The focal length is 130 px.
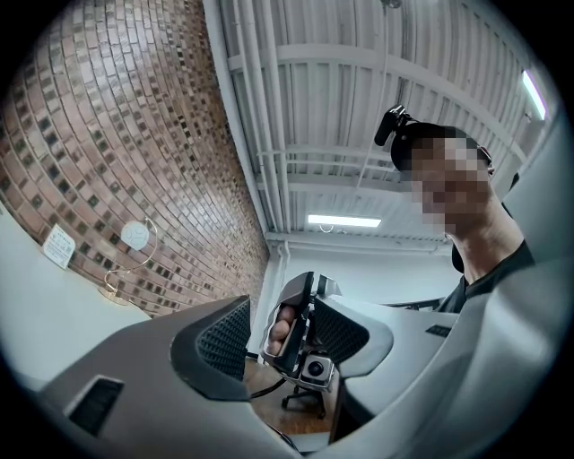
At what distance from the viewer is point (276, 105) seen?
3.389ft

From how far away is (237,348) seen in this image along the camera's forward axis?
72 millimetres

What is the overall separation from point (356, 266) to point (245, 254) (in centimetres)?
250.5

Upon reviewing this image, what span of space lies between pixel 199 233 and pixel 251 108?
1.28 meters

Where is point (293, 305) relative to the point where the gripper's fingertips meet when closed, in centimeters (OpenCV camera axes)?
(0.3, 2.5, 1.6)

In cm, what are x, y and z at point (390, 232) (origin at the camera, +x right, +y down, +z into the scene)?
(242.9, 11.2, 260.1)

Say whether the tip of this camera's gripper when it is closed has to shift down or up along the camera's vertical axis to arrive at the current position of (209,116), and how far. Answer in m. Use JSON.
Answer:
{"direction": "up", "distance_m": 0.948}

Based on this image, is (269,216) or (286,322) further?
(269,216)

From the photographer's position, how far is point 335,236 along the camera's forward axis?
286.0cm

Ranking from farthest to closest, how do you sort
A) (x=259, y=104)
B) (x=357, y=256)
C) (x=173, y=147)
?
1. (x=357, y=256)
2. (x=259, y=104)
3. (x=173, y=147)

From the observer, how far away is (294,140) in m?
1.62

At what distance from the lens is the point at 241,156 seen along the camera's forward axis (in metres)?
1.43

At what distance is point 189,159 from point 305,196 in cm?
194.8

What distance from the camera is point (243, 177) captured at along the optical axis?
161.0cm

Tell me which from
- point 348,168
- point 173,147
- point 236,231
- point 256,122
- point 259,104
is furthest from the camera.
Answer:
point 348,168

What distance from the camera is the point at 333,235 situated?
288.0cm

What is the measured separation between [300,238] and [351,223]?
114.2 centimetres

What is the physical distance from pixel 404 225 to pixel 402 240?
0.49 meters

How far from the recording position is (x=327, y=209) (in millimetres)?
2544

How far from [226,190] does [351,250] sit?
2.78 metres

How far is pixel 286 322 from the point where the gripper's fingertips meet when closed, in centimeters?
4.7

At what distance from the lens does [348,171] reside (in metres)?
1.85

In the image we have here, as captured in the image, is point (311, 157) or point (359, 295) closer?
point (311, 157)

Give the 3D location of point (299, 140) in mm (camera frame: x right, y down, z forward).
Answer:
(214, -1162, 1615)

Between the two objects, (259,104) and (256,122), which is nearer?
(259,104)

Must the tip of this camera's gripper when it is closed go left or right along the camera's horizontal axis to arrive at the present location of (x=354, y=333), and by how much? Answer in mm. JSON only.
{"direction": "right", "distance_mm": 27}

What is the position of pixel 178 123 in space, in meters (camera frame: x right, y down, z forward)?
(-0.657, -0.656, 0.594)
